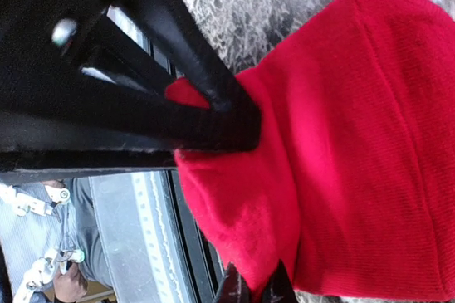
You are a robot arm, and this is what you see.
Is the red fabric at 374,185 to the gripper's left or to its right? -> right
What's the approach-axis offset to the red fabric from the fingertips? I need it in cm. Number only. -> 0.6
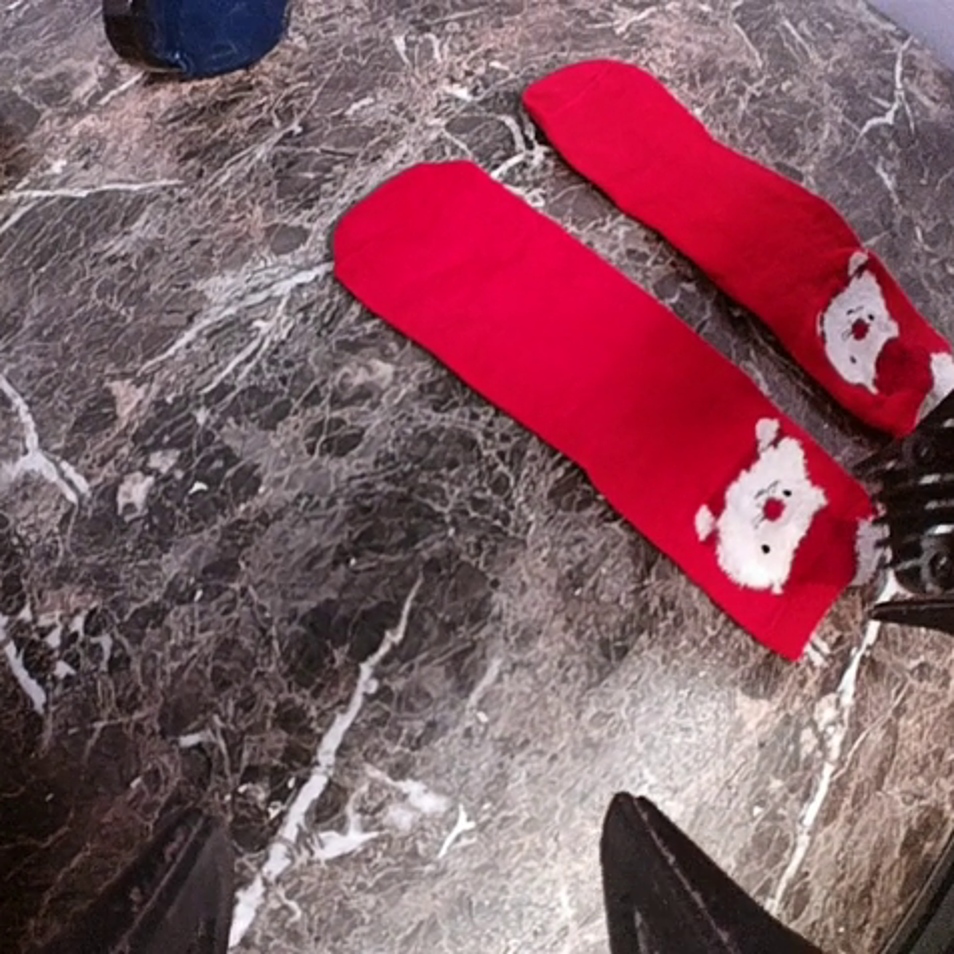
Is the Santa sock at 473,273 to the gripper's left or to its right? -> right
What's the approach-axis offset to the Santa sock at 473,273 from the fingertips? I need it in cm. Number only. -> 19.3
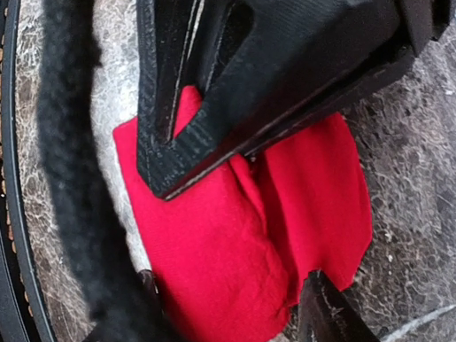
What's the approach-axis offset to the red fabric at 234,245 from the fingertips? I need it in cm. Number only. -> 0.5
